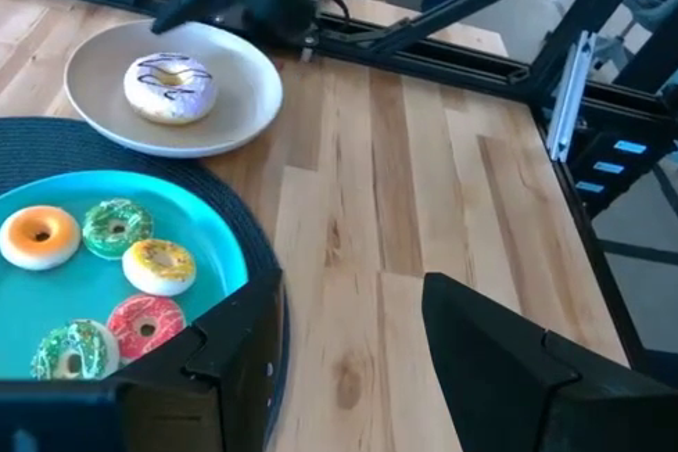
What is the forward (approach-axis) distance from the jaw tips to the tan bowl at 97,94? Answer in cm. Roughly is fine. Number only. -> 33
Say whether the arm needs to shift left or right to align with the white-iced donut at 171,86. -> left
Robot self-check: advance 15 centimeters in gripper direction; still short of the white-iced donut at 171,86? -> yep
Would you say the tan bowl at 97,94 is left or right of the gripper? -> left
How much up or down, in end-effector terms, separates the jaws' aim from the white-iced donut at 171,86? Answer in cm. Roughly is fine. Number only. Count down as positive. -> -3
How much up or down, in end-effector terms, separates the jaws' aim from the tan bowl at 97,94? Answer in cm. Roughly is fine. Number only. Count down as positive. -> -2
